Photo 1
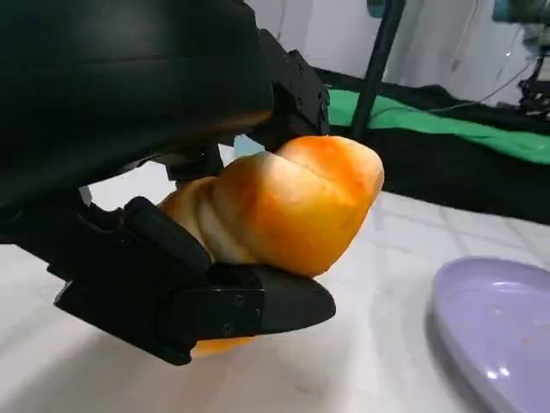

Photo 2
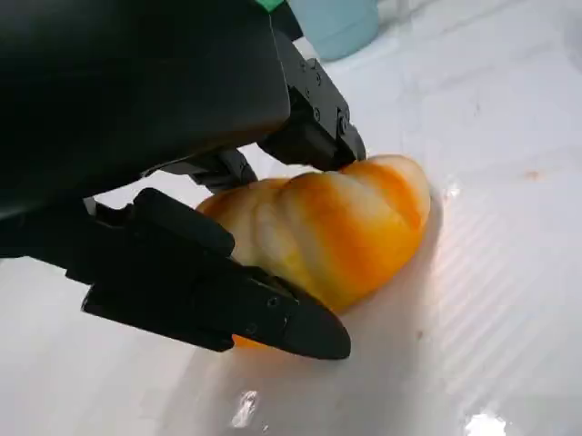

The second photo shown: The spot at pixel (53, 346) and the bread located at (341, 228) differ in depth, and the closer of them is the bread located at (341, 228).
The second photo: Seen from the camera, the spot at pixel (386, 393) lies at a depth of 105 millimeters.
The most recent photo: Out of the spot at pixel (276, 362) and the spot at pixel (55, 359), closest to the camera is the spot at pixel (276, 362).
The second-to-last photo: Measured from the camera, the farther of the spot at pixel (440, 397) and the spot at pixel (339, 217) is the spot at pixel (440, 397).
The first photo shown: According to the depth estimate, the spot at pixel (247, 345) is 180 millimeters from the camera.
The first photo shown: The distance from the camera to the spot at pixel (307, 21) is 1316 millimeters.
